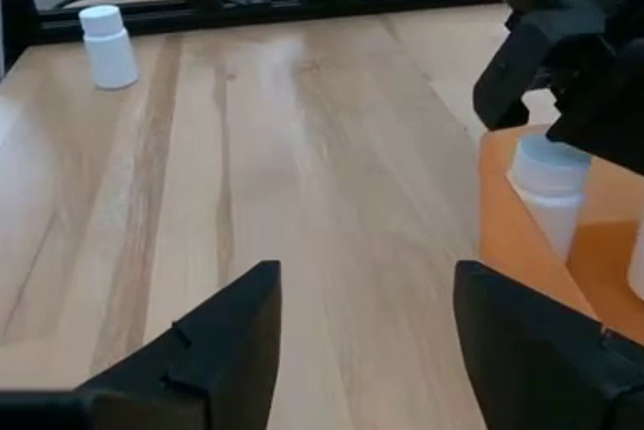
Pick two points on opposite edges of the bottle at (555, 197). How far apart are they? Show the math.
Real span: about 3.3 cm
Edges: (511, 184), (582, 205)
Span in the image = sqrt((582 - 511)^2 + (205 - 184)^2) = 74 px
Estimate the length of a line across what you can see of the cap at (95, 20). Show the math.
Real span: about 3.6 cm
Edges: (80, 20), (122, 20)
Span in the image = 122 - 80 = 42 px
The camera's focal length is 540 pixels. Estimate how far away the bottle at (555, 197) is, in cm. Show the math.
Distance = focal length * real span / span in the image = 540 * 3.3 / 74 = 24.1 cm
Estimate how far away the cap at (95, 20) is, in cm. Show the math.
Distance = focal length * real span / span in the image = 540 * 3.6 / 42 = 46.3 cm
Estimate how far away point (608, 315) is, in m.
0.268
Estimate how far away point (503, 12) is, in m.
0.655
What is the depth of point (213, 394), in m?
0.060
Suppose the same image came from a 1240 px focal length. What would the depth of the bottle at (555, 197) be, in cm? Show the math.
Distance = focal length * real span / span in the image = 1240 * 3.3 / 74 = 55.3 cm
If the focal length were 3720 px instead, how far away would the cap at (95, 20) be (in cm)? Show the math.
Distance = focal length * real span / span in the image = 3720 * 3.6 / 42 = 318.9 cm
